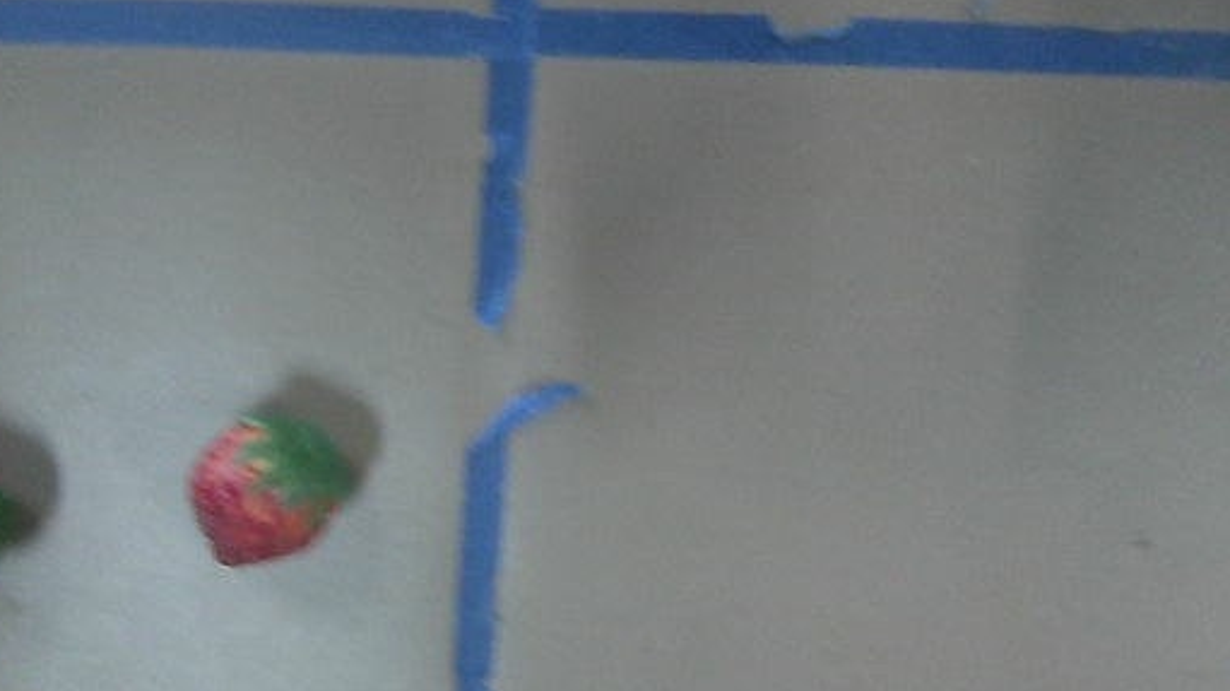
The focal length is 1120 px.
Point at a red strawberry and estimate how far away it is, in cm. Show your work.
Location: (270, 480)
Endpoints: (207, 533), (330, 441)
Size in the image = sqrt((330 - 207)**2 + (533 - 441)**2) = 154 px
Real size ~ 3.2 cm
Depth = focal length * real size / size in the image = 1120 * 3.2 / 154 = 23.3 cm
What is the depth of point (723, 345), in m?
0.247
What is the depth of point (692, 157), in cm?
23.8
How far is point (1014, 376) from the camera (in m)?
0.248
